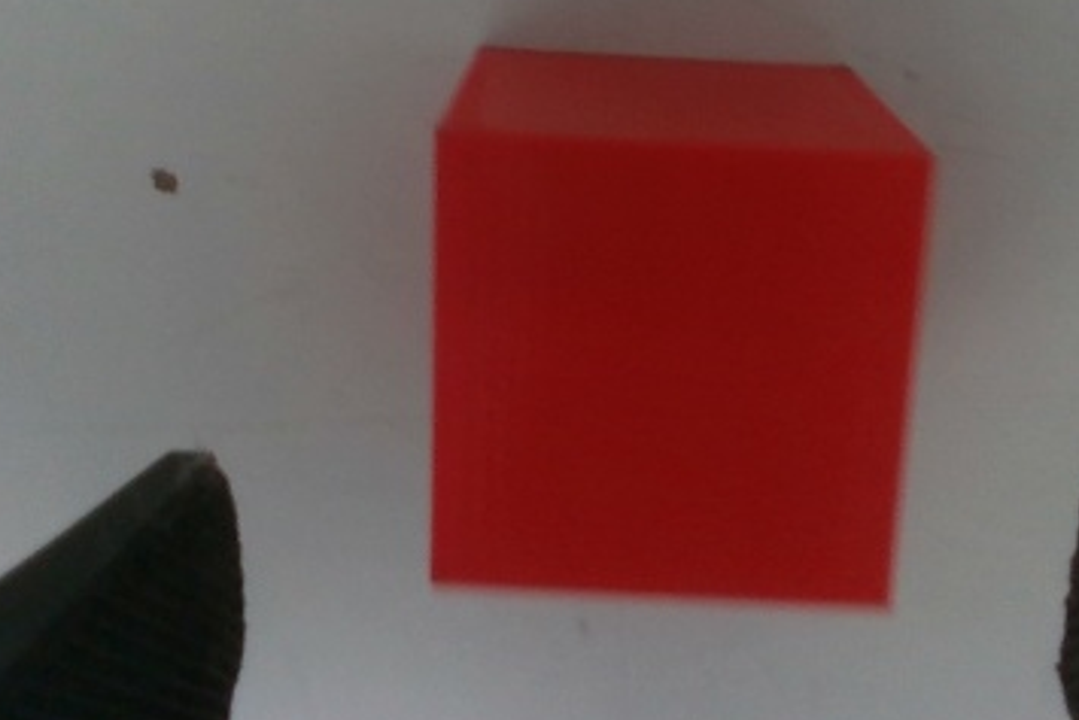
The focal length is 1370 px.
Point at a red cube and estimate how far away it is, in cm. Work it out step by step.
Pixel: (682, 202)
Opposite edges: (435, 313), (909, 338)
Size in the image = √((909 - 435)² + (338 - 313)²) = 475 px
Actual size ≈ 4.7 cm
Depth = focal length · actual size / size in the image = 1370 · 4.7 / 475 = 13.6 cm
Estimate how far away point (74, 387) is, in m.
0.188
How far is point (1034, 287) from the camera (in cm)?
18.4
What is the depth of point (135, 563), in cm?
9.5
